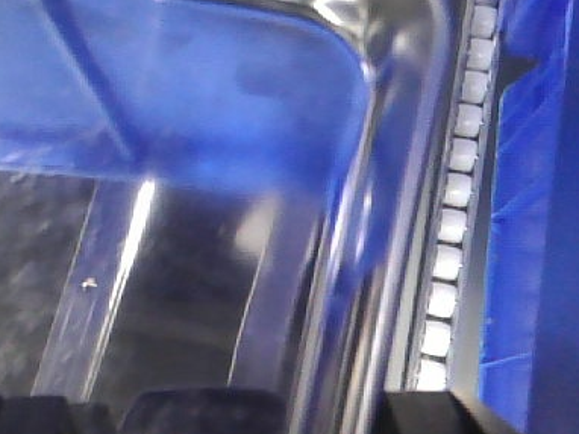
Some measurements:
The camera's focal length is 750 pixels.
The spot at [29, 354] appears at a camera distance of 20.6 cm.
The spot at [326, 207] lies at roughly 20.5 cm from the camera.
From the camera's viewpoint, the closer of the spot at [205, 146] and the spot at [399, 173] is the spot at [399, 173].
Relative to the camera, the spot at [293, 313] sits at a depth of 20.2 cm.
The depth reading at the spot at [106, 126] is 21.2 cm.
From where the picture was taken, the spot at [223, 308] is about 20.5 cm away.
